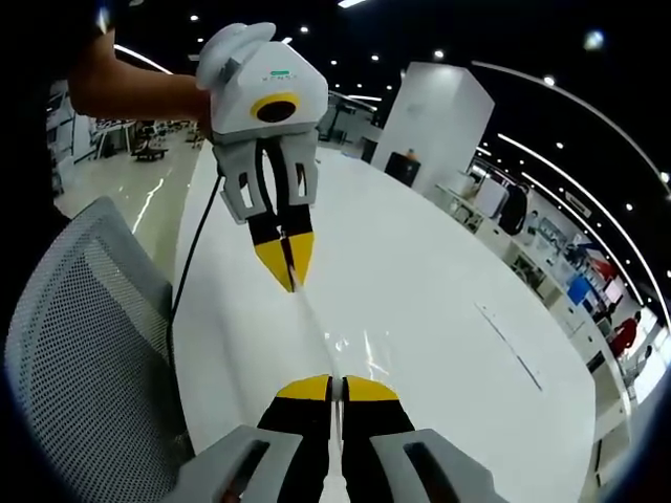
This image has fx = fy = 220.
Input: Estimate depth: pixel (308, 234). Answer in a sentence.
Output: The range from the camera to pixel (308, 234) is 0.177 meters.
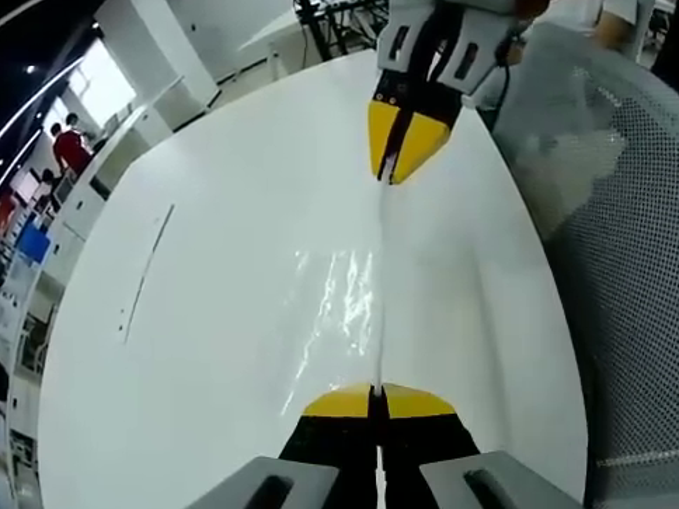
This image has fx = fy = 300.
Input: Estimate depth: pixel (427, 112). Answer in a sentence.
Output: The range from the camera to pixel (427, 112) is 0.159 meters.
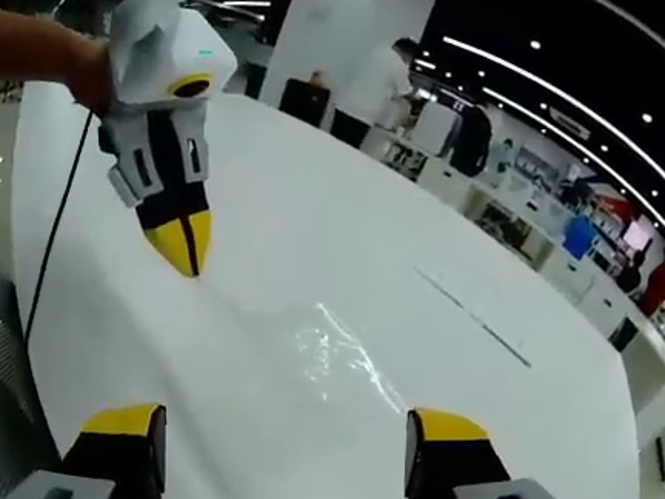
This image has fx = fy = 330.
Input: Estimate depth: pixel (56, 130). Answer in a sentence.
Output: The range from the camera to pixel (56, 130) is 0.499 meters.
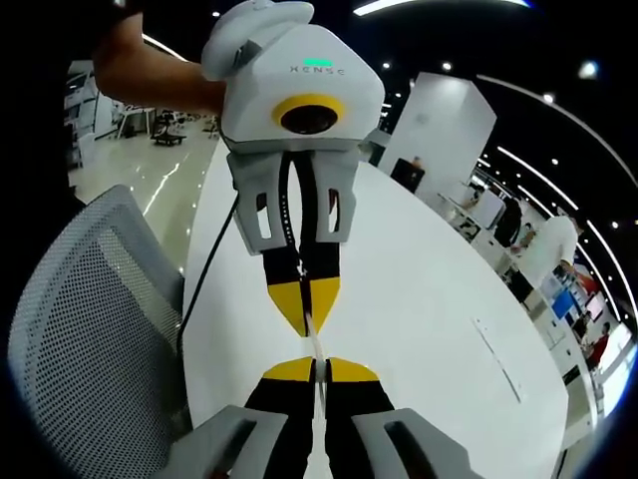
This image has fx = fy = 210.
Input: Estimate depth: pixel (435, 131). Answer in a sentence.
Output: The range from the camera to pixel (435, 131) is 2.021 meters.
